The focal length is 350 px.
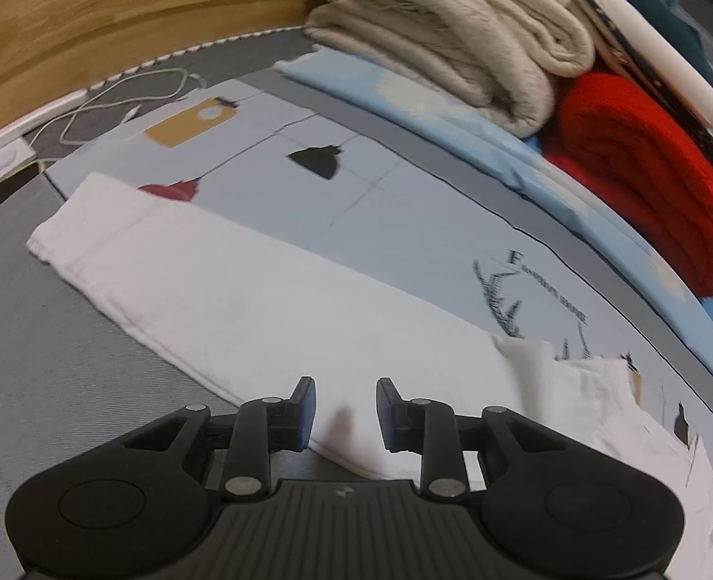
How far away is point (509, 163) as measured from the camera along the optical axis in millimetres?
464

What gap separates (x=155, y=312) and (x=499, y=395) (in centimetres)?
27.5

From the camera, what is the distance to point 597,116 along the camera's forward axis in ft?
1.469

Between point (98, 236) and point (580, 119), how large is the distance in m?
0.722

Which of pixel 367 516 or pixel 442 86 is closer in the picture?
pixel 367 516

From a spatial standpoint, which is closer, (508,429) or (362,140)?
(508,429)

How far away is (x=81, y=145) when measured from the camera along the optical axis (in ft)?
0.962

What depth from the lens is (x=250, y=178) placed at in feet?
1.064

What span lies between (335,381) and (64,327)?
0.211 metres

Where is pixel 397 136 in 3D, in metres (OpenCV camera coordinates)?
(0.058, -0.216, 0.453)

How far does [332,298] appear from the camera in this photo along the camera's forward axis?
271 mm

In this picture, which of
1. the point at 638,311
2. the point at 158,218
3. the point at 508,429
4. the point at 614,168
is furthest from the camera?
the point at 614,168

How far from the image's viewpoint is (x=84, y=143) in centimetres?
29.6

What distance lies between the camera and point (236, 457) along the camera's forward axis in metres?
0.068

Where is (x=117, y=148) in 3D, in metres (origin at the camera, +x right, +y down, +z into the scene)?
(-0.271, -0.164, 0.303)

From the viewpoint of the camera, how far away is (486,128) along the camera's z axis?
0.510 meters

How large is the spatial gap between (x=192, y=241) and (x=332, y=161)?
0.615 feet

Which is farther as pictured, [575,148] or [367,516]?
[575,148]

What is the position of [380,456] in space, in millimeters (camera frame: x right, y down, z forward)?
(16, 110, 210)

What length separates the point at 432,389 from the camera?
0.248m

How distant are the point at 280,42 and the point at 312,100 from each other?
0.296 m

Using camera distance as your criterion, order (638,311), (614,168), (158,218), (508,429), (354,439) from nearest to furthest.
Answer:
(508,429)
(354,439)
(158,218)
(638,311)
(614,168)

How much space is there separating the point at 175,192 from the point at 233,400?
20.6 centimetres
